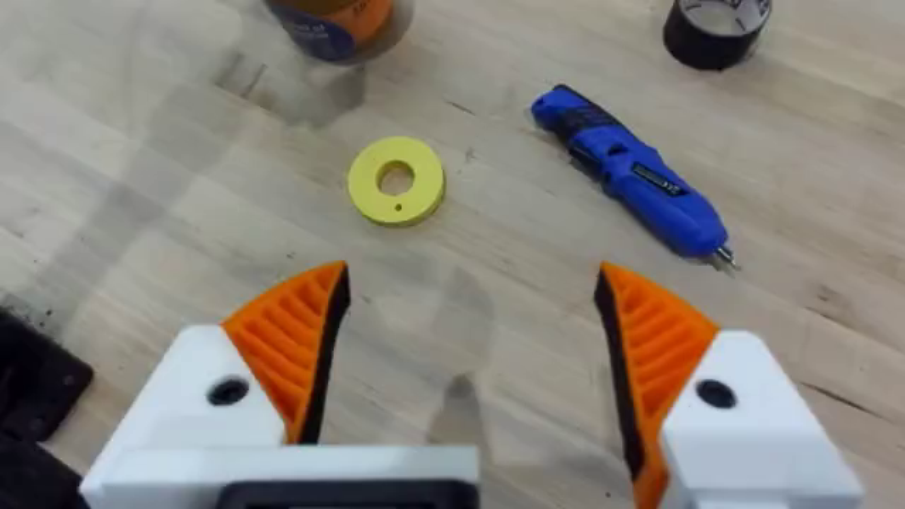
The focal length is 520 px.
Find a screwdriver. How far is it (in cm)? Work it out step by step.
Position in the image: (614, 156)
Opposite edges: (620, 202), (660, 160)
Span in pixels = sqrt((660 - 620)^2 + (202 - 160)^2) = 58 px
Actual span: about 4.8 cm
Depth = focal length * actual span / span in pixels = 520 * 4.8 / 58 = 43.0 cm
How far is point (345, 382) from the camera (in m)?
0.44
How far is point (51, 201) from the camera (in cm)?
51.8
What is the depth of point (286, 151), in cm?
51.7
